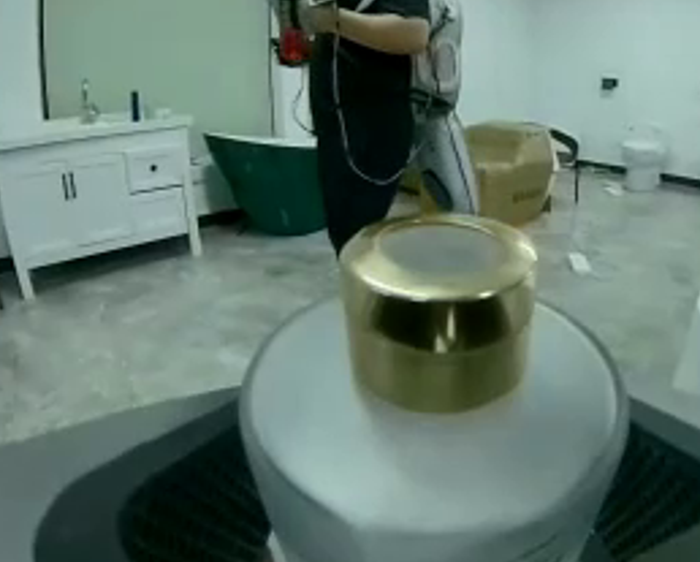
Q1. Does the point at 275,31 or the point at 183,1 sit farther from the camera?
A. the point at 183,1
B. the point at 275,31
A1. B

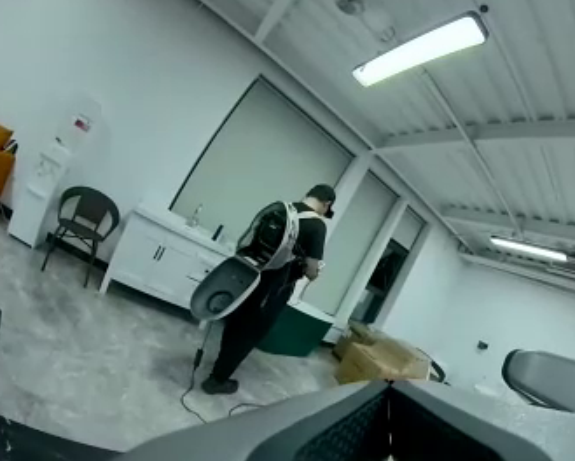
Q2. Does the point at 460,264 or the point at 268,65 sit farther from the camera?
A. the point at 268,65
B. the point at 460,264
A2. B

